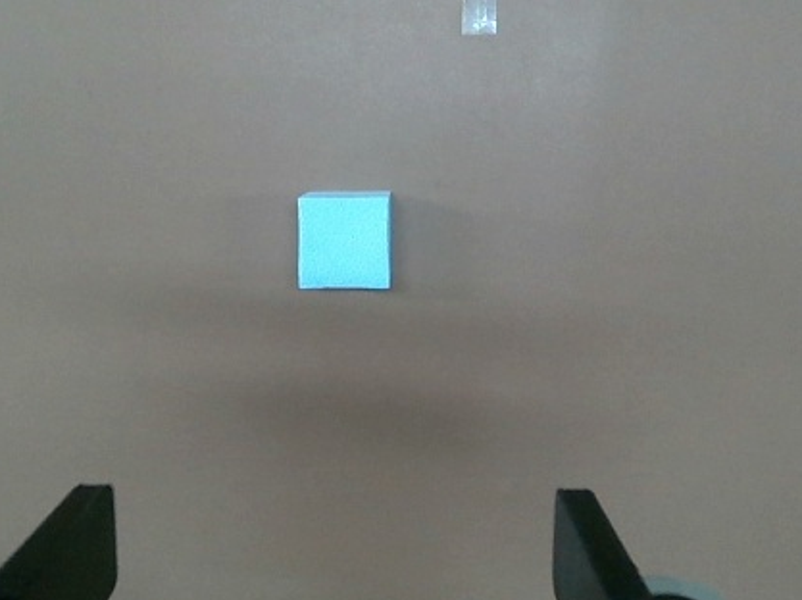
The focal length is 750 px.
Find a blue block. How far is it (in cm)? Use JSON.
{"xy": [343, 224], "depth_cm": 48.6}
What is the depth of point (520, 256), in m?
0.535
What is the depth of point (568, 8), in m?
0.511
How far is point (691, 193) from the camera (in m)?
0.526
